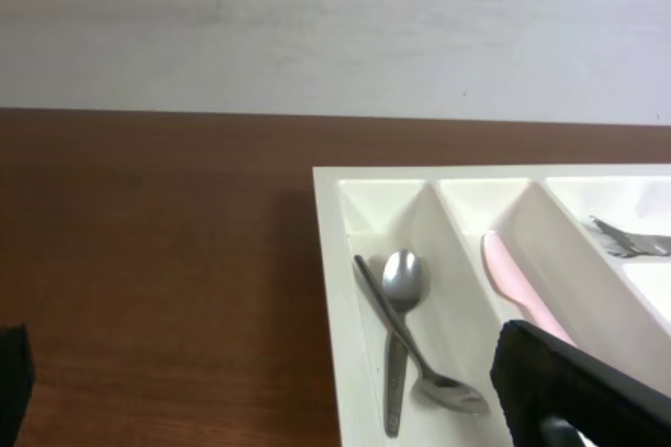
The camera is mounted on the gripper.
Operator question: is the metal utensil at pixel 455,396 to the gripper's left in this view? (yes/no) No
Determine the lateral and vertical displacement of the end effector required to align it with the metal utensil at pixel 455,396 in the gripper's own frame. 0.106 meters to the right, then 0.159 meters down
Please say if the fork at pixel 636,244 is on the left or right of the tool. Right
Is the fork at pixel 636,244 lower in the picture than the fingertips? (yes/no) No
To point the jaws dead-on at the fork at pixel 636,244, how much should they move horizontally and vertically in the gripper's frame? 0.289 meters to the right, then 0.143 meters down
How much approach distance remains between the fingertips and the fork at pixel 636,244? About 0.248 meters
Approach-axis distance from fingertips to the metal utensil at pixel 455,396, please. About 0.122 meters
